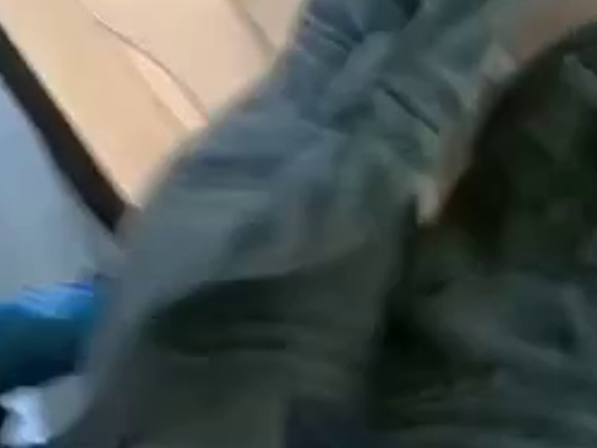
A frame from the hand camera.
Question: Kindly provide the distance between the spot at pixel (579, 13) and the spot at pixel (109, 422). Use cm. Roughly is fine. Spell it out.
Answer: twenty-seven centimetres

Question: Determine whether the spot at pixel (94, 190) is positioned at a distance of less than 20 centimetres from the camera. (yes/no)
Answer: no

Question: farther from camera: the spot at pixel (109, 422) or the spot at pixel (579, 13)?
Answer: the spot at pixel (579, 13)

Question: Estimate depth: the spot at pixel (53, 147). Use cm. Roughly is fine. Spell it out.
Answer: forty-two centimetres

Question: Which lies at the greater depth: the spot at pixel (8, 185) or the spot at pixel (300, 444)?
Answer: the spot at pixel (8, 185)

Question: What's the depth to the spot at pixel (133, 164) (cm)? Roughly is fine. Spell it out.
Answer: forty centimetres

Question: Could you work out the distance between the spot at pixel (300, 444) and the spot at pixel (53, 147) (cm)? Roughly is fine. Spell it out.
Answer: thirty-six centimetres

